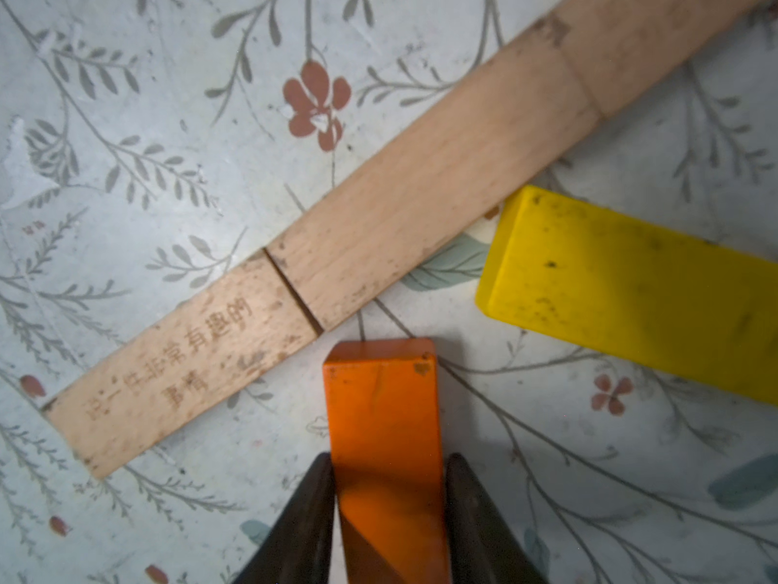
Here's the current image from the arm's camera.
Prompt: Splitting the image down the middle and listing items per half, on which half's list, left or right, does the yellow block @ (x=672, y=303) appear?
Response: right

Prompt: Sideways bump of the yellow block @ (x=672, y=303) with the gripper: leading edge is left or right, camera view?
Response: right

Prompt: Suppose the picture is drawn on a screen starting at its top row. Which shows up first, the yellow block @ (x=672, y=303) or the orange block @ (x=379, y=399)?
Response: the yellow block

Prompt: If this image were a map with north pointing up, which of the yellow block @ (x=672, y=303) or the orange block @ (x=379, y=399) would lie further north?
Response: the yellow block

